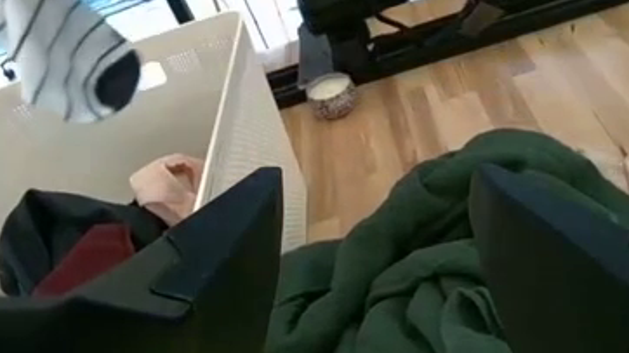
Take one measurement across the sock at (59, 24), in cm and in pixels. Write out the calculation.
True span ≈ 6.2 cm
Edge pixels: (15, 65), (85, 2)
Span in the image = √((85 − 15)² + (65 − 2)²) = 94 px
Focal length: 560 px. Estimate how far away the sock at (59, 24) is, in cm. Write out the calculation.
Distance from the camera = focal length × true span ÷ span in the image = 560 × 6.2 ÷ 94 = 36.9 cm
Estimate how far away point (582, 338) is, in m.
0.068
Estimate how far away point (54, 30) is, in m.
0.361
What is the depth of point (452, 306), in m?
0.297
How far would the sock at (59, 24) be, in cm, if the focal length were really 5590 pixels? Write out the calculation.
Distance from the camera = focal length × true span ÷ span in the image = 5590 × 6.2 ÷ 94 = 368.7 cm
